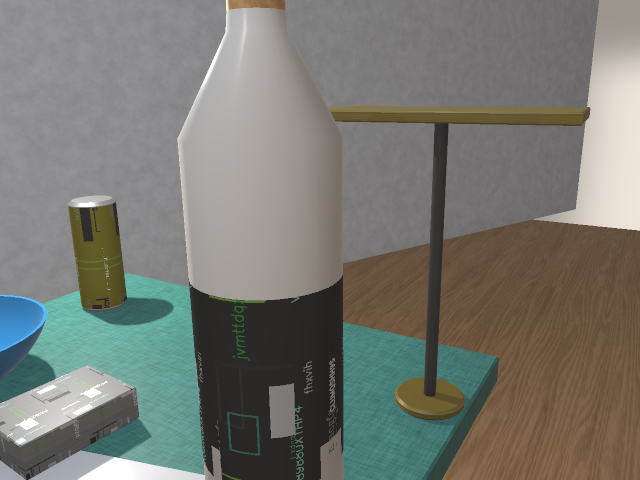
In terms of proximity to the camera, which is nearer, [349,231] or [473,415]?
[473,415]

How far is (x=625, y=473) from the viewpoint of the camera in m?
1.558

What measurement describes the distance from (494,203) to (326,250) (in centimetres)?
409.2

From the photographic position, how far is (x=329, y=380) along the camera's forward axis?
310 mm

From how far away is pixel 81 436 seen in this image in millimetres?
410

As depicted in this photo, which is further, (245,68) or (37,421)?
(37,421)

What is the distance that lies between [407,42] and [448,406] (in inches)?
126.87

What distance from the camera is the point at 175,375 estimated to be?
51.9 centimetres

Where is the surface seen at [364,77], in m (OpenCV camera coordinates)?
(0.259, -0.945, 3.227)

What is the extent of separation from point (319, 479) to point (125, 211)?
247.7 cm

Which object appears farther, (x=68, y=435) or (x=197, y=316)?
(x=68, y=435)

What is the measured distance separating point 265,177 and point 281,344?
87 mm

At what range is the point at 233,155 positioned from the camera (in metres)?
0.260

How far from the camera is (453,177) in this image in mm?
3840

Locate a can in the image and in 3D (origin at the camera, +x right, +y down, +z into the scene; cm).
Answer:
(97, 252), at (-26.0, 1.5, 64.8)

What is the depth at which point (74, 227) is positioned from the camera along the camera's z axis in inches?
25.30

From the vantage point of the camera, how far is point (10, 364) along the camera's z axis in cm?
48.1

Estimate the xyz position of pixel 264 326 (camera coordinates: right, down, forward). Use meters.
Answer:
(-0.028, 0.044, 0.282)
